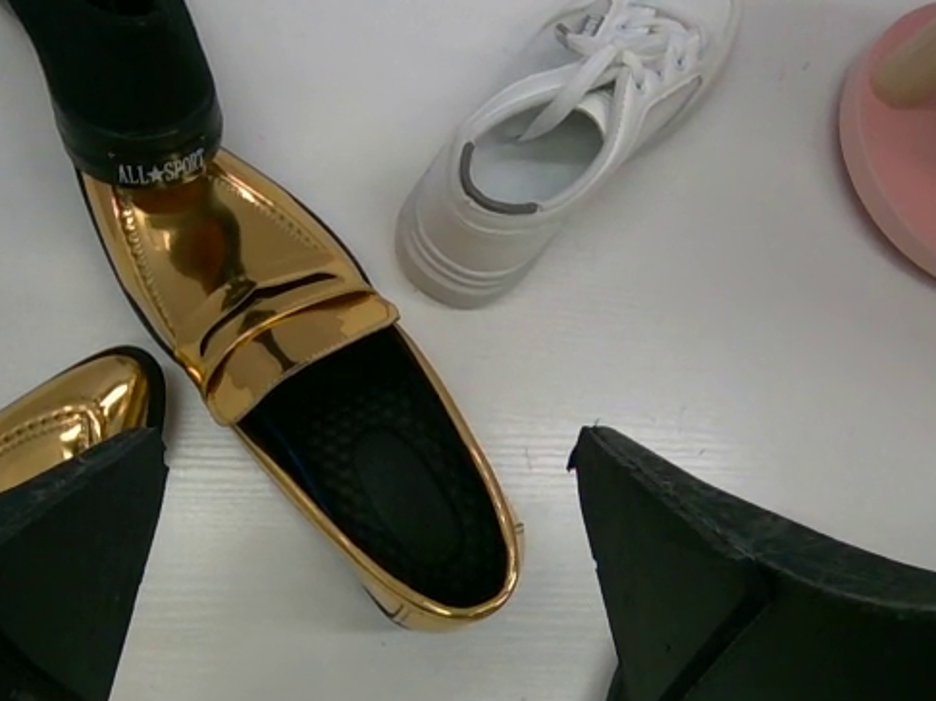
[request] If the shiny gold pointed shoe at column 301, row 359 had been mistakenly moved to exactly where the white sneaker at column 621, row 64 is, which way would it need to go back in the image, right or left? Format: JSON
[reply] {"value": "left"}
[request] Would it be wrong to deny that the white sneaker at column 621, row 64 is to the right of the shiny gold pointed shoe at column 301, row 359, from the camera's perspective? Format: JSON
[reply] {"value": "yes"}
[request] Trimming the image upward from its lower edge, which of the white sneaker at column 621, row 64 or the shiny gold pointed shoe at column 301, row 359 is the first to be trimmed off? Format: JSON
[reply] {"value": "the shiny gold pointed shoe"}
